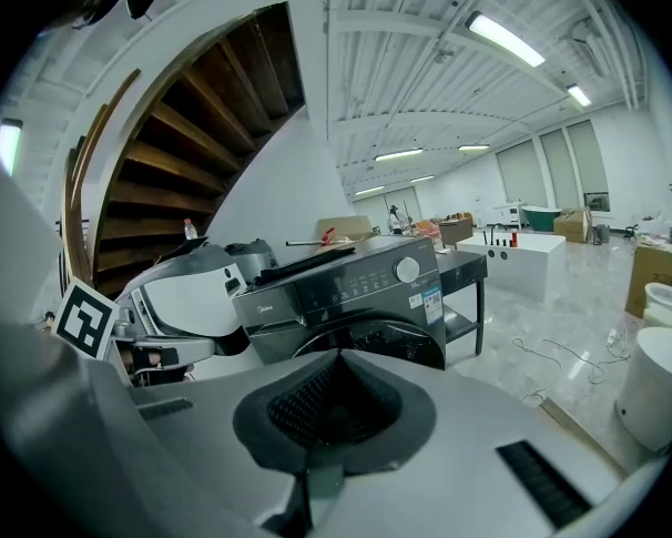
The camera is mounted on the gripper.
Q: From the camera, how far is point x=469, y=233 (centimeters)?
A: It's about 352.3 cm away.
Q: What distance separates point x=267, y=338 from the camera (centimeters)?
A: Depth: 45.3 cm.
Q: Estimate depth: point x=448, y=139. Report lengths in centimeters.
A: Depth: 325.8 cm.
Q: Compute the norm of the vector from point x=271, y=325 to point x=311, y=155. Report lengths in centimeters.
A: Approximately 198.9 cm.
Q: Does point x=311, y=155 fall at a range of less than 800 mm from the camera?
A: no
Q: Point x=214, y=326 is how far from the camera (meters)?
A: Roughly 0.609 m.
